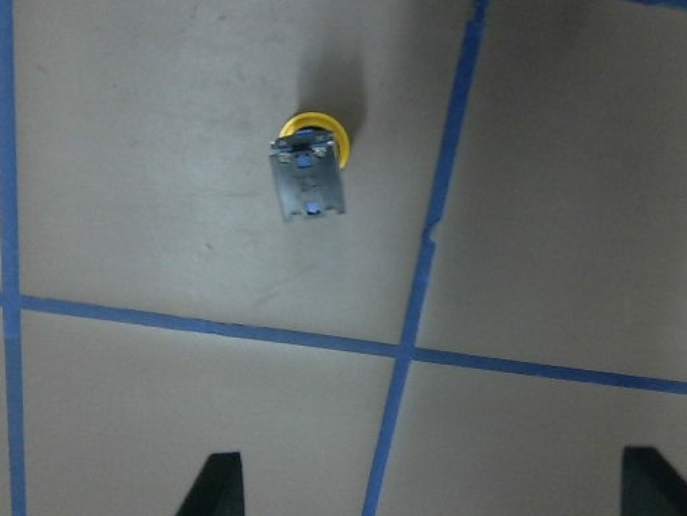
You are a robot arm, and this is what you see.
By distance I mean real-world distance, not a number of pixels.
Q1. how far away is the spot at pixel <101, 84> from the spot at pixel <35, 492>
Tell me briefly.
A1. 0.291 metres

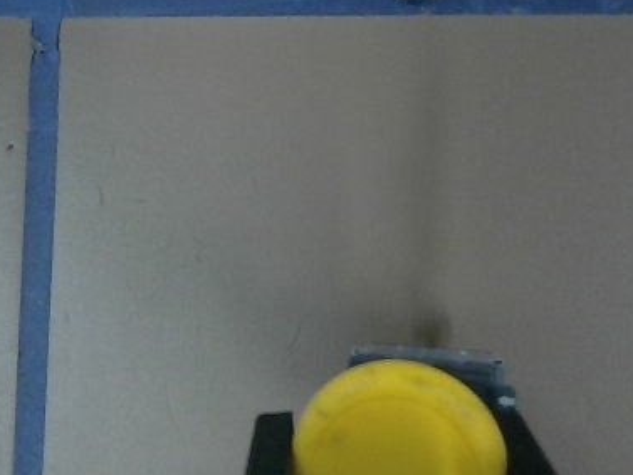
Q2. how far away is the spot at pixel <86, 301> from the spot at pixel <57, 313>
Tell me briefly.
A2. 0.010 metres

